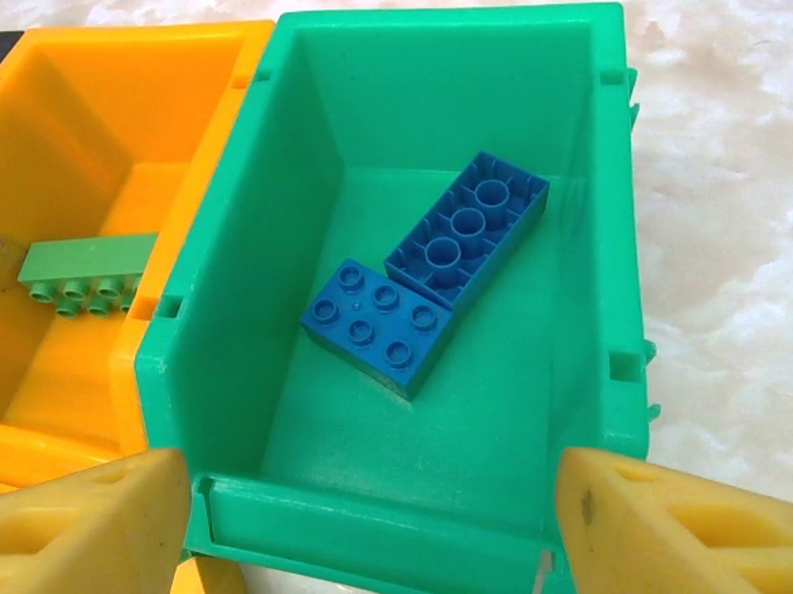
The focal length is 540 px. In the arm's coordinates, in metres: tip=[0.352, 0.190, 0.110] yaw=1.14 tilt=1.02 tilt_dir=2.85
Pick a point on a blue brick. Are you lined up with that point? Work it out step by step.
Blue brick: at (483, 216)
Spot straight below the gripper: (417, 516)
Offset right in the image ≈ 0.029 m
Offset up in the image ≈ 0.107 m
Image right, in the arm's axes = (cos(yaw), sin(yaw)) = (cos(1.14), sin(1.14)) = (0.418, 0.909)
Image up, in the arm's axes = (-sin(yaw), cos(yaw)) = (-0.909, 0.418)
Move = offset right · image right + offset up · image up = 0.029 · (0.418, 0.909) + 0.107 · (-0.909, 0.418) = (-0.085, 0.071) m
New position = tip + move = (0.352, 0.190) + (-0.085, 0.071) = (0.267, 0.261) m
Distance to move = √((-0.085)² + 0.071²) = 0.111 m
Lined up (within 0.02 m)? 0.111 ≥ 0.02, so no
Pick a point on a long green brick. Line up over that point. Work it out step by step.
Long green brick: at (78, 275)
Spot straight below the gripper: (417, 516)
Offset right in the image ≈ -0.134 m
Offset up in the image ≈ 0.095 m
Image right, in the arm's axes = (cos(yaw), sin(yaw)) = (cos(1.14), sin(1.14)) = (0.418, 0.909)
Image up, in the arm's axes = (-sin(yaw), cos(yaw)) = (-0.909, 0.418)
Move = offset right · image right + offset up · image up = -0.134 · (0.418, 0.909) + 0.095 · (-0.909, 0.418) = (-0.142, -0.082) m
New position = tip + move = (0.352, 0.190) + (-0.142, -0.082) = (0.210, 0.108) m
Distance to move = √((-0.142)² + (-0.082)²) = 0.164 m
Lined up before moving (within 0.02 m)? 0.164 ≥ 0.02, so no
